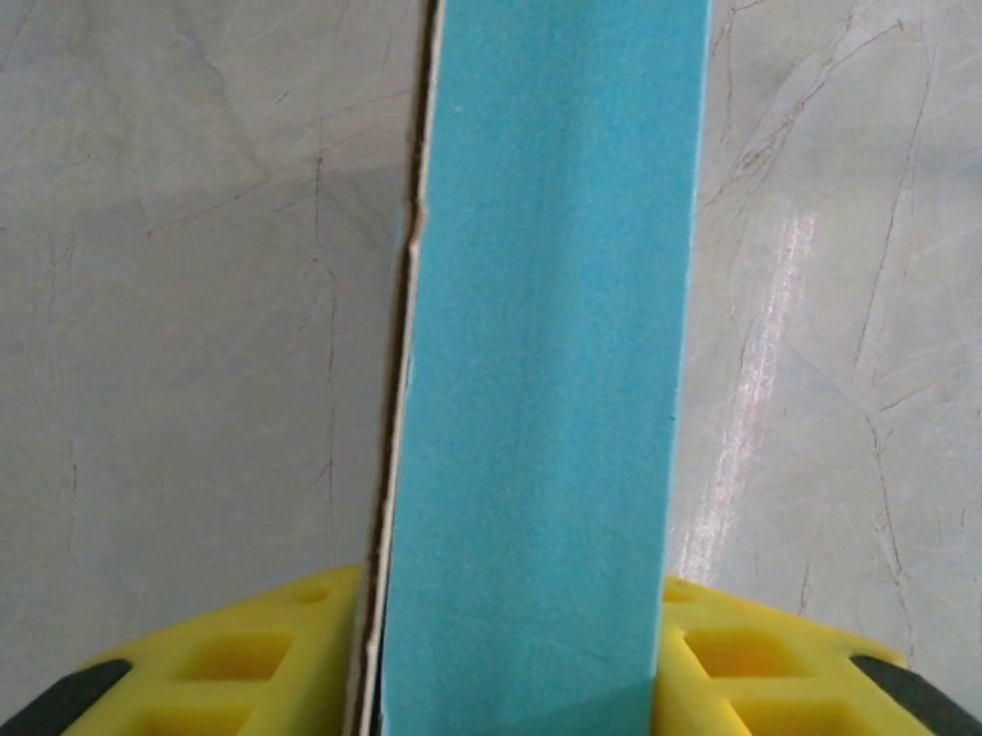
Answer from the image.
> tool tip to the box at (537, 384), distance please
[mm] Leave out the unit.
47
